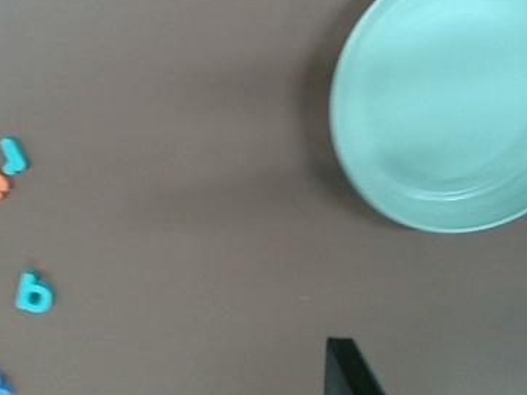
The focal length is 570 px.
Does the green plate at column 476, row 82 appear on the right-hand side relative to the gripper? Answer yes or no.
Yes
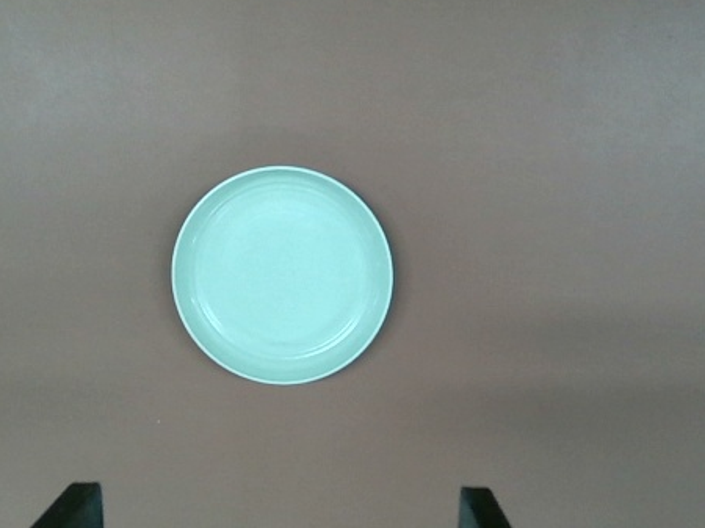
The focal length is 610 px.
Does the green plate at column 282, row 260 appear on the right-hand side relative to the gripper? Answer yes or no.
No
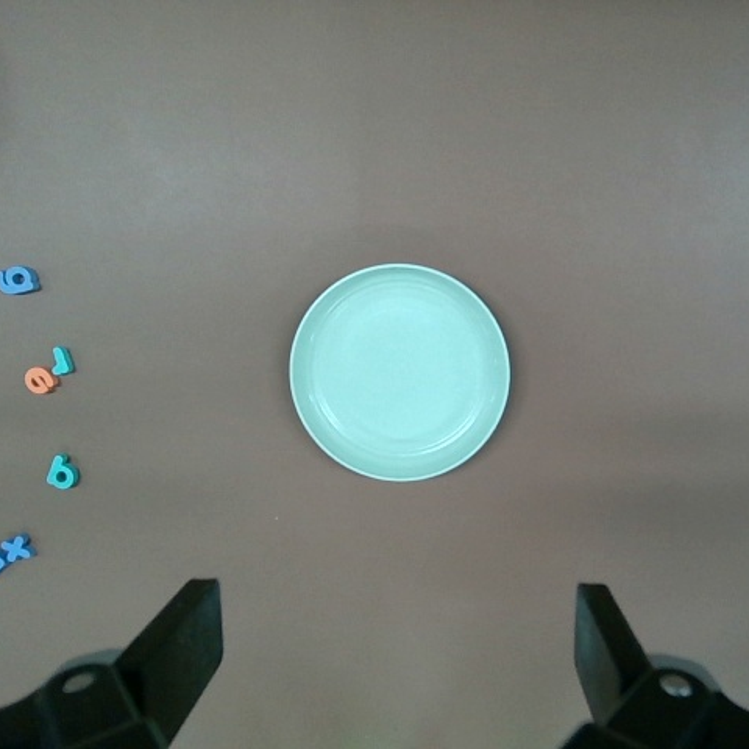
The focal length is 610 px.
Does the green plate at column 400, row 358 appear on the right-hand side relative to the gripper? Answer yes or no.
No
